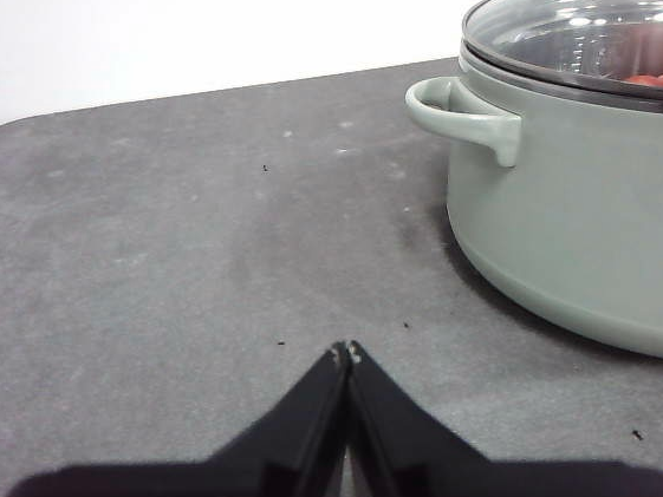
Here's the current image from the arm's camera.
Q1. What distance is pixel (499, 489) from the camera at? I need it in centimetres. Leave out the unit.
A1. 5.3

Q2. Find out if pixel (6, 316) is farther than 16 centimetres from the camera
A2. yes

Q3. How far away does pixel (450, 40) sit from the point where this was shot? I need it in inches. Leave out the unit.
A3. 29.9

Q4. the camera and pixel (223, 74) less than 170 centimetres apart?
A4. yes

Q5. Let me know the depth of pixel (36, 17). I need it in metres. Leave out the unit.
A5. 0.658

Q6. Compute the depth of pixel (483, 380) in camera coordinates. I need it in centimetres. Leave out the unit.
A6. 27.1

